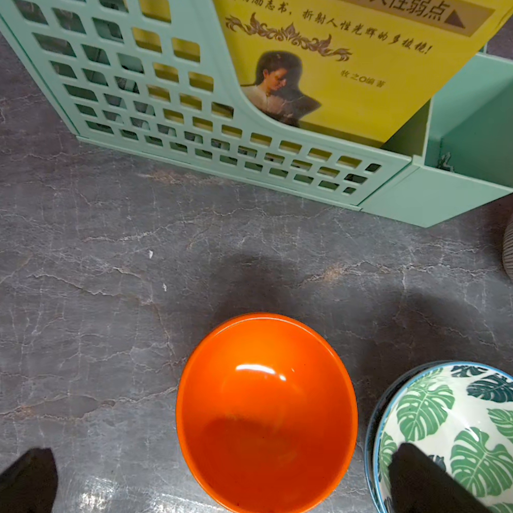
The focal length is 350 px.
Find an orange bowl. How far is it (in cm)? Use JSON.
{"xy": [265, 414], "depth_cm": 25.4}
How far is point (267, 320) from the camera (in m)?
0.227
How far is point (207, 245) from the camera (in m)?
0.297
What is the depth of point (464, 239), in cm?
30.4
